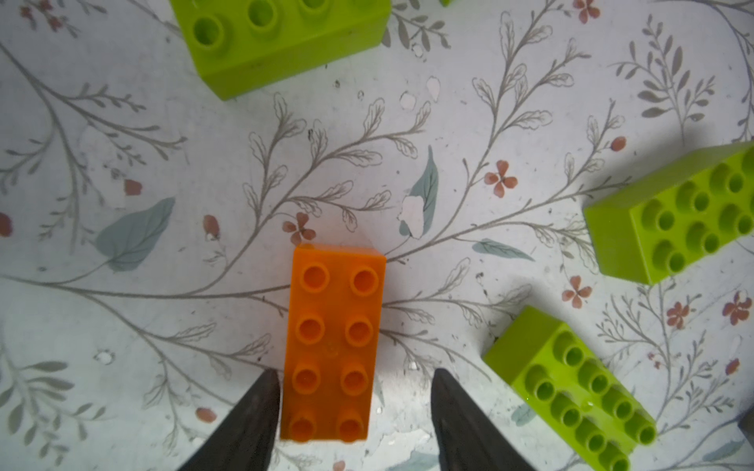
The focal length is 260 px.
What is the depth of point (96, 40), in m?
0.089
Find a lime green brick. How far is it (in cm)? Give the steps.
Location: (540, 358)
Endpoints: (545, 421), (602, 364)
Size in the image = √((602 − 545)² + (421 − 364)²) = 81 px
True size ≈ 2.9 cm
Distance from the camera = focal length × true size ÷ size in the image = 260 × 2.9 ÷ 81 = 9.3 cm
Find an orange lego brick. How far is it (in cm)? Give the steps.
Location: (339, 275)
Endpoints: (287, 340), (376, 349)
Size in the image = √((376 − 287)² + (349 − 340)²) = 89 px
True size ≈ 2.9 cm
Distance from the camera = focal length × true size ÷ size in the image = 260 × 2.9 ÷ 89 = 8.5 cm
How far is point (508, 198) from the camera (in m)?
0.108
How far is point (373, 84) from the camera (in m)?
0.099
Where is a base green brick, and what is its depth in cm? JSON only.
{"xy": [252, 41], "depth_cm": 7.7}
